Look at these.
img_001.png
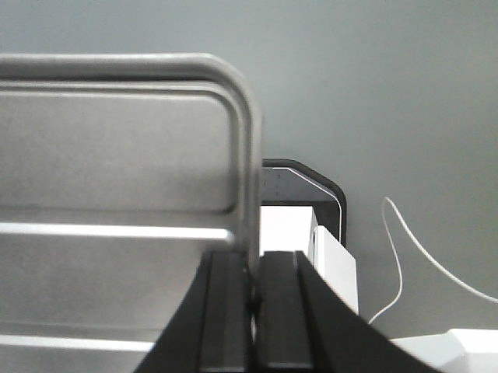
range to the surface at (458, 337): 42 cm
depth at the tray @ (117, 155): 12 cm
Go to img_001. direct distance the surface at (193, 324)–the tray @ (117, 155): 6 cm
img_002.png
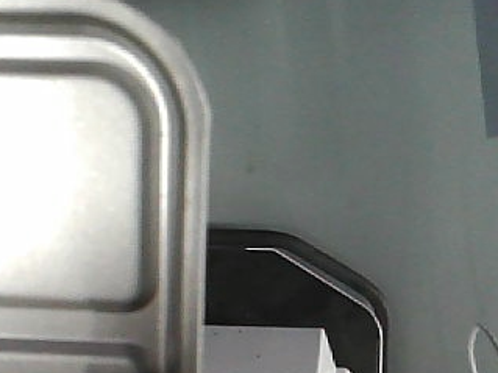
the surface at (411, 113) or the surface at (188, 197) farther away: the surface at (411, 113)
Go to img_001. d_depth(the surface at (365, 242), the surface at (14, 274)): 95 cm
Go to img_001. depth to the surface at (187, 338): 8 cm
